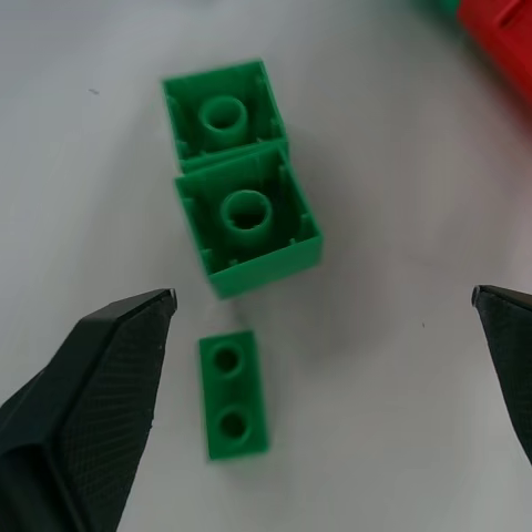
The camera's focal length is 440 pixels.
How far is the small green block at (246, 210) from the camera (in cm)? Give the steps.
Real span ≈ 3.7 cm
Endpoints: (228, 161), (273, 279)
Span in the image = sqrt((273 - 228)^2 + (279 - 161)^2) = 126 px
Depth = focal length * real span / span in the image = 440 * 3.7 / 126 = 12.9 cm
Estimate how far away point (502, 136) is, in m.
0.155
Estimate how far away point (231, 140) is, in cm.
13.5
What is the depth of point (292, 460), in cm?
11.9
